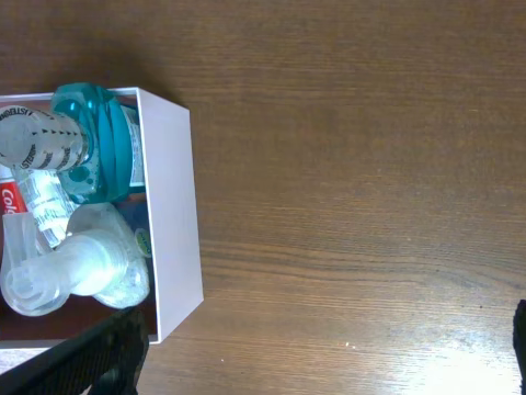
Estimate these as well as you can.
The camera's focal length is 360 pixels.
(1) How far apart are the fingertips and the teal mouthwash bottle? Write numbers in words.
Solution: One hundred eighty-four millimetres
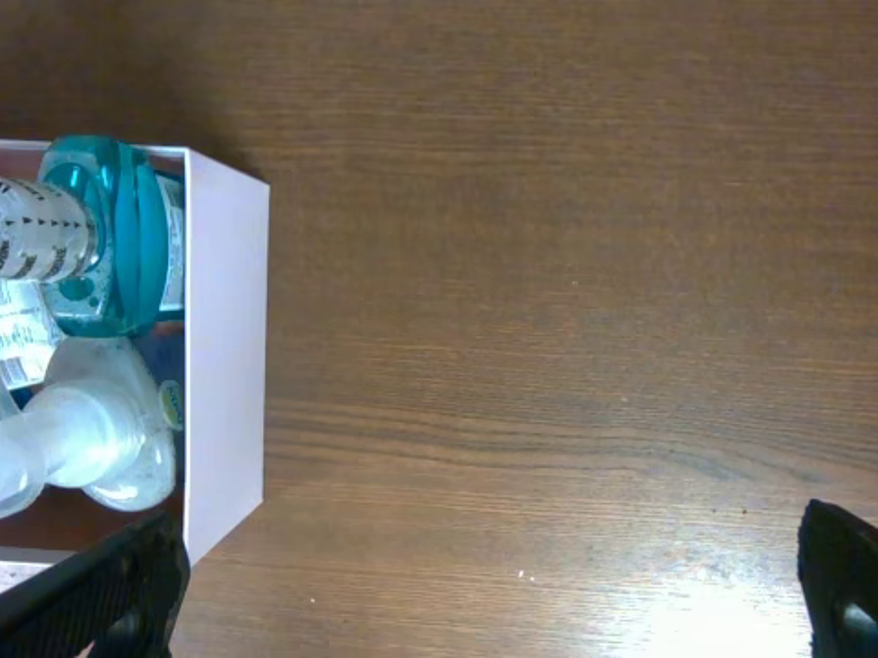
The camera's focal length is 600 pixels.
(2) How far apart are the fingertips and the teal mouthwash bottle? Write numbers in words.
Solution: One hundred eighty-three millimetres
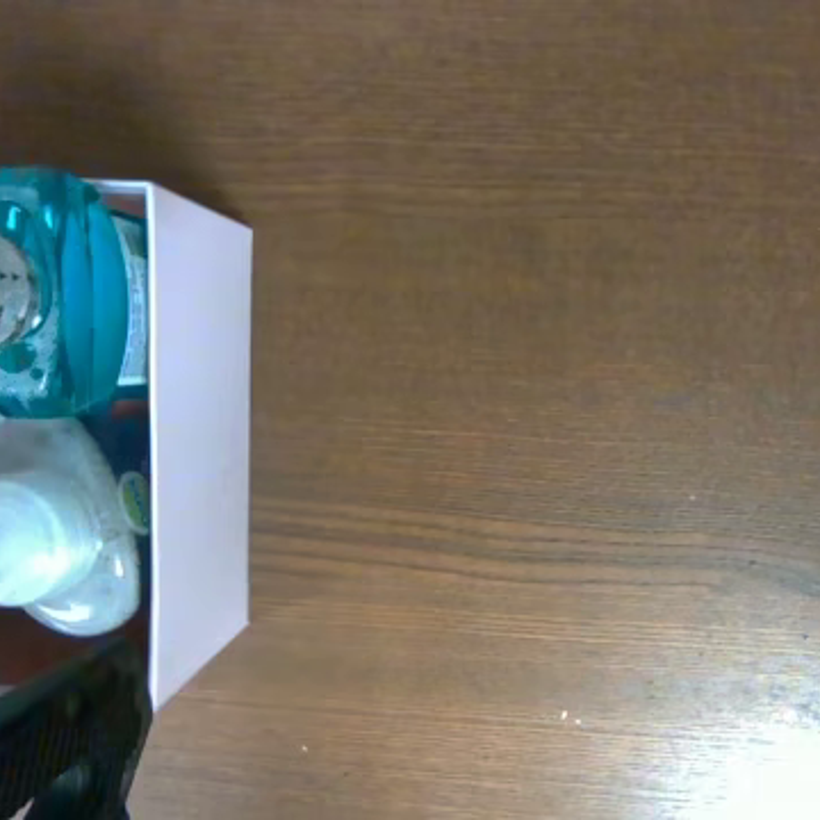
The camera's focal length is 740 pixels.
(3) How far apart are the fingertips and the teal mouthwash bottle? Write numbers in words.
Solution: One hundred eighty-six millimetres
